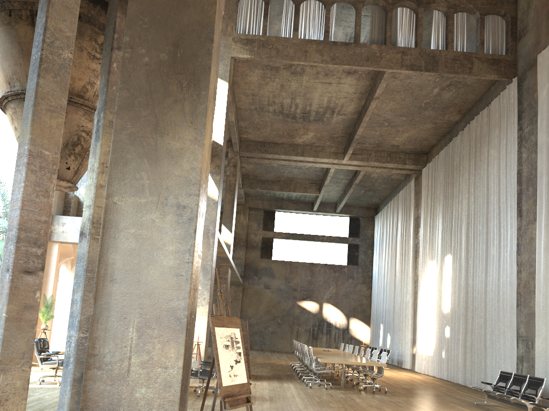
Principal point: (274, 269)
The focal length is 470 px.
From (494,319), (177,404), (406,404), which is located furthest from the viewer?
(494,319)

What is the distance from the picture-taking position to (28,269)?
15.5ft

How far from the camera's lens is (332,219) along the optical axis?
191 feet

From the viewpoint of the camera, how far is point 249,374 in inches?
289

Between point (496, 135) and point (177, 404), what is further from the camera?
point (496, 135)

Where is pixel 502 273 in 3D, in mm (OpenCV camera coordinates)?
(6171, 126, 12775)

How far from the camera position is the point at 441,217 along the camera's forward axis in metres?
17.7

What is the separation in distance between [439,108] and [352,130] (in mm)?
3429

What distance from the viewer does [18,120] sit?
25.6 feet

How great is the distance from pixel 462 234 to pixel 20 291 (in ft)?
46.3

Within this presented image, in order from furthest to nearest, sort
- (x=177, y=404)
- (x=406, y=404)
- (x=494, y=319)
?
(x=494, y=319) → (x=406, y=404) → (x=177, y=404)

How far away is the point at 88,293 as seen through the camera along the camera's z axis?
648 centimetres

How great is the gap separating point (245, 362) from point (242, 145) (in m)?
15.9

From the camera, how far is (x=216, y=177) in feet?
41.3

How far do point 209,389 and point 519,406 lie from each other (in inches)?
253

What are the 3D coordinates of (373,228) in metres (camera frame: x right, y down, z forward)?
(6.27, -2.58, 29.70)

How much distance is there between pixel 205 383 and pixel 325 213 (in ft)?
65.1

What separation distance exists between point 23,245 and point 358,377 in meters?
11.0

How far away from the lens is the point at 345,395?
11.0 m

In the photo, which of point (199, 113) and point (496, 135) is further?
point (496, 135)

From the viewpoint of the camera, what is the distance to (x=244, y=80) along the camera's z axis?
15.3 m

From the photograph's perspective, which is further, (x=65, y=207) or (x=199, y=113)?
(x=65, y=207)

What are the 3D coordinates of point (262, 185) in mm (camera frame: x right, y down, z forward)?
(-628, -4538, 25672)
